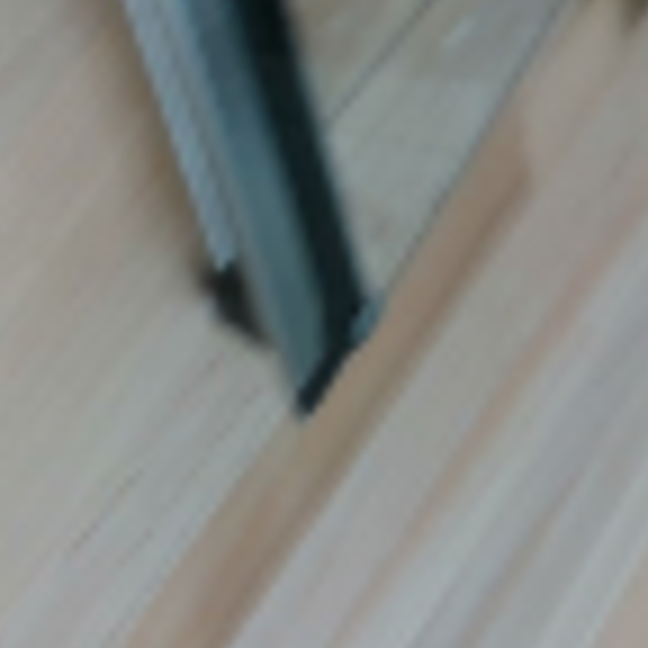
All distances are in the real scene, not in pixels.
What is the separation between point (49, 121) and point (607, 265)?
0.824 ft

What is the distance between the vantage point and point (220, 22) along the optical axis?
23.4 centimetres

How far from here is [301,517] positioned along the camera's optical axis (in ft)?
1.119

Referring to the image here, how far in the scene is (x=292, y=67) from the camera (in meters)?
0.249

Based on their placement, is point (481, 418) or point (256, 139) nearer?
point (256, 139)

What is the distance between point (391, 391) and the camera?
0.358m

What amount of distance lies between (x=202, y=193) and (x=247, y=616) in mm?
110

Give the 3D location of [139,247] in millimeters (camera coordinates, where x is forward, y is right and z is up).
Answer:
(276, -46, 14)

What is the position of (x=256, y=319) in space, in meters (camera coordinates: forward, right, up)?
(0.281, -0.017, 0.001)

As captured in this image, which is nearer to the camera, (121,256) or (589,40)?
(121,256)

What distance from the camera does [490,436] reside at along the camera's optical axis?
405mm

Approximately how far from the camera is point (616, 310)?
448mm

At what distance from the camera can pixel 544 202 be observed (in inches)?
15.58

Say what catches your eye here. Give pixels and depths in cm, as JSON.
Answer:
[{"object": "dark metal bar", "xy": [220, 94], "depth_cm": 23.7}]

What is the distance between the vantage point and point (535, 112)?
0.379 meters

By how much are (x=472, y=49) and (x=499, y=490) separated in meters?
0.141

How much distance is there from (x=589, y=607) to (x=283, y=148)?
29.5 cm
